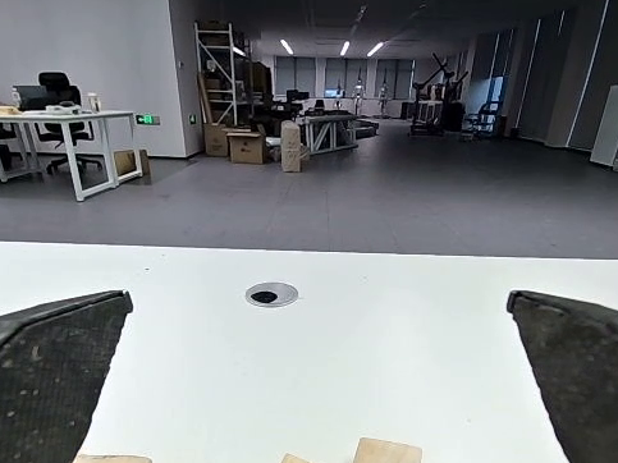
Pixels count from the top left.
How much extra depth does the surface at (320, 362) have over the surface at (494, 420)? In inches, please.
2.3 inches
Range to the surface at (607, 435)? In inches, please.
2.3 inches
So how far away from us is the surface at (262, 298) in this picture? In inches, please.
16.4 inches
